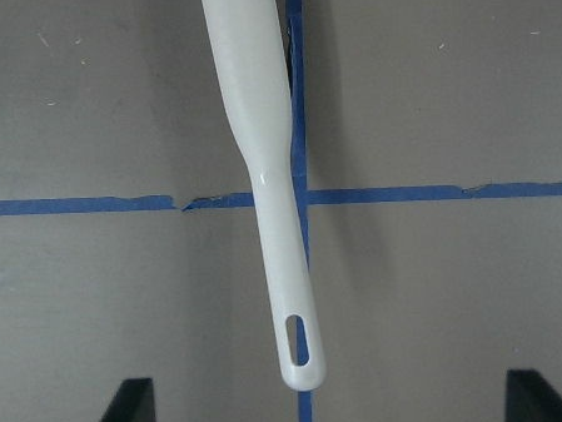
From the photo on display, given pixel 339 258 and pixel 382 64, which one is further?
pixel 339 258

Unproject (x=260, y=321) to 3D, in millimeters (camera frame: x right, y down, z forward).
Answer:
(-14, 76, 407)

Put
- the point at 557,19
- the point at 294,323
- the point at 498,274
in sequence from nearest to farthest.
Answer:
the point at 294,323 < the point at 557,19 < the point at 498,274

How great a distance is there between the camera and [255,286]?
401 mm

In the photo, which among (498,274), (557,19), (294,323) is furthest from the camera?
(498,274)

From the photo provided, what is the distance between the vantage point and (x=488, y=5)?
35.9cm

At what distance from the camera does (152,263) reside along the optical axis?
39.6cm

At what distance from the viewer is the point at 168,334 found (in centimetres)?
40.9

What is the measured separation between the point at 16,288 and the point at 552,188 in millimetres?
368

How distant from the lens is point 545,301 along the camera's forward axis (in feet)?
1.338

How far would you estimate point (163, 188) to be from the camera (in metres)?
0.384

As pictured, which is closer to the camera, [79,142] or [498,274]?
[79,142]

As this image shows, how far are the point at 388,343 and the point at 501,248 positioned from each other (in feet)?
0.334

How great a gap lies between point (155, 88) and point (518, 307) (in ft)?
0.946

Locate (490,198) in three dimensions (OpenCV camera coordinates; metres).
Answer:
(0.140, -0.008, 0.389)

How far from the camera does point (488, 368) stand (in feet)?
1.376

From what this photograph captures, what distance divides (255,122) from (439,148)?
5.23 inches

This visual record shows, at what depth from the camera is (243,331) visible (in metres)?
0.409

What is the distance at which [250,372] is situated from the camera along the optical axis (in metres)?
0.417

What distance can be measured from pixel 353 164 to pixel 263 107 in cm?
8.9

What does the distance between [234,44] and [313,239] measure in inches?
5.71

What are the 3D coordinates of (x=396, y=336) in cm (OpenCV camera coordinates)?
(8.1, 8.7, 41.2)

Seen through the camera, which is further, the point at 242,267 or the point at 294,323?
the point at 242,267
